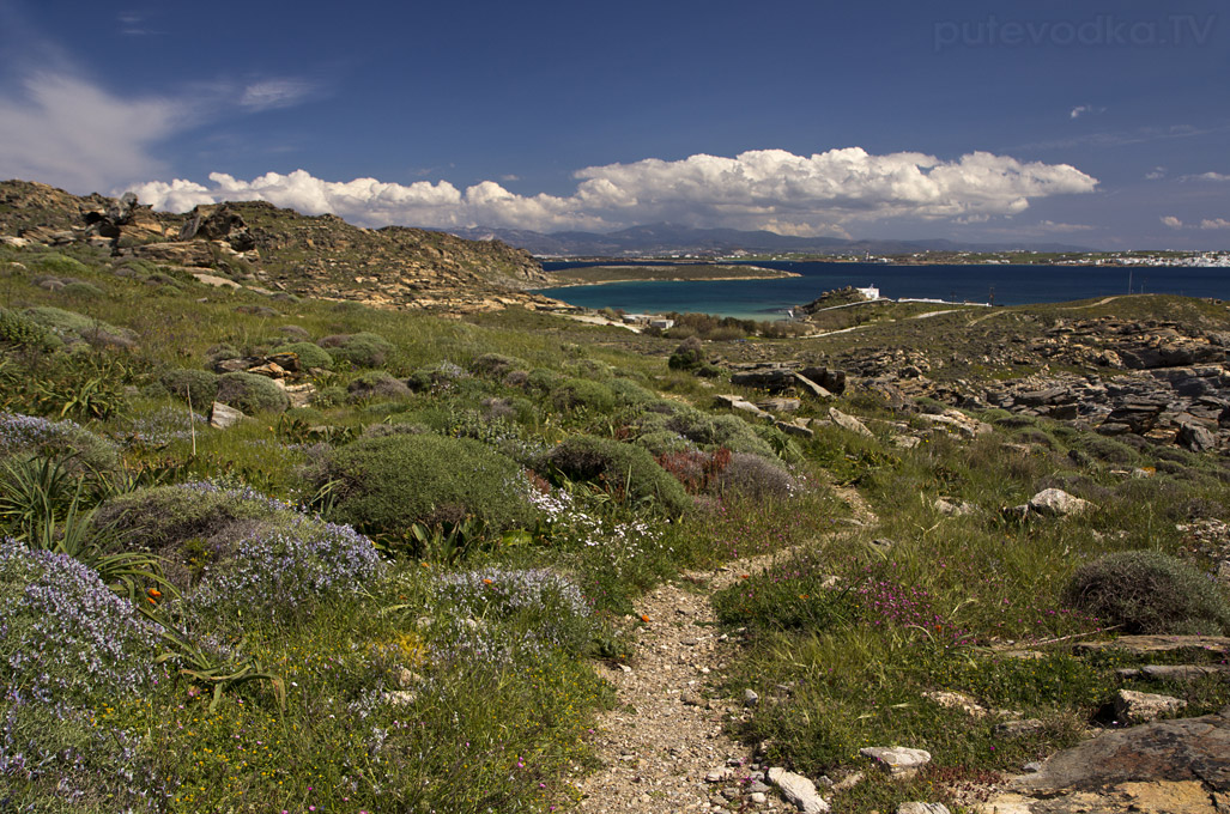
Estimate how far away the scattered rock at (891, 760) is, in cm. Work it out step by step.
Edges: (862, 755), (930, 755)
Actual size: about 36.4 cm
Size in the image = 930 - 862 = 68 px
Focal length: about 610 px
Depth = focal length * actual size / size in the image = 610 * 36.4 / 68 = 326.5 cm
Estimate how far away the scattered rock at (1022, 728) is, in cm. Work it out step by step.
Edges: (994, 731), (1044, 724)
Actual size: about 28.8 cm
Size in the image = sqrt((1044 - 994)^2 + (731 - 724)^2) = 50 px
Depth = focal length * actual size / size in the image = 610 * 28.8 / 50 = 351.4 cm
